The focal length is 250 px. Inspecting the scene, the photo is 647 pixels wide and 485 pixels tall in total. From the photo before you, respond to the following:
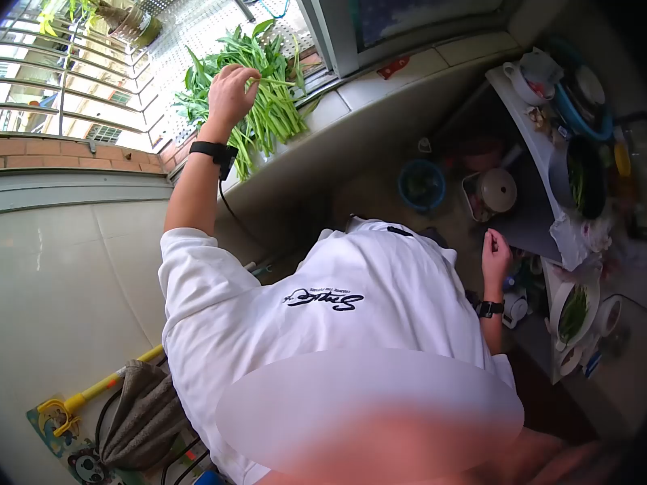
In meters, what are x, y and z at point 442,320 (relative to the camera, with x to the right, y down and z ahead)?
(0.146, 0.093, 0.266)

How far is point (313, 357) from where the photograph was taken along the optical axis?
0.686ft

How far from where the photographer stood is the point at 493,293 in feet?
1.41

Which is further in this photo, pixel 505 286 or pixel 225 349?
pixel 505 286

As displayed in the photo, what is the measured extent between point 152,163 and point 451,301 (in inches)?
29.61

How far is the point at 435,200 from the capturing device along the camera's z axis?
1.06 meters

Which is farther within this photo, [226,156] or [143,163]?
[143,163]

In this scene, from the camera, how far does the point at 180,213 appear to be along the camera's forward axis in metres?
0.32

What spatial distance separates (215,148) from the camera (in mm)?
359

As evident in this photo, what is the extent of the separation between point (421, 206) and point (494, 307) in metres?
0.74

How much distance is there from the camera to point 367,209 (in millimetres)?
1366

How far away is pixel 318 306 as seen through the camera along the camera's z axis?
0.26 meters

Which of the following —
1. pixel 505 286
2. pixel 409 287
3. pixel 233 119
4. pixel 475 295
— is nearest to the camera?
pixel 409 287

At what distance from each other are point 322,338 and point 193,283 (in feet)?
0.52

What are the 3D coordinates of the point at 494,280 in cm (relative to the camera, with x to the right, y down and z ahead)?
(36.6, 7.9, 43.1)

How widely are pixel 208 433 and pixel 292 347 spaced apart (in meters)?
0.12

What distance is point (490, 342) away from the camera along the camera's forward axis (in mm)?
389

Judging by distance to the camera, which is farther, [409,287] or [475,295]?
[475,295]

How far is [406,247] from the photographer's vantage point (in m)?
0.38

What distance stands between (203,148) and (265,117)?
0.19 metres

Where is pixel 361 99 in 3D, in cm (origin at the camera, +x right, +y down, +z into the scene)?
(9.0, -32.3, 49.0)

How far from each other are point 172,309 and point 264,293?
0.415 feet

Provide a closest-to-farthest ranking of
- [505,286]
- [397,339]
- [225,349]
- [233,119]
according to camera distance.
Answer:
[225,349], [397,339], [233,119], [505,286]
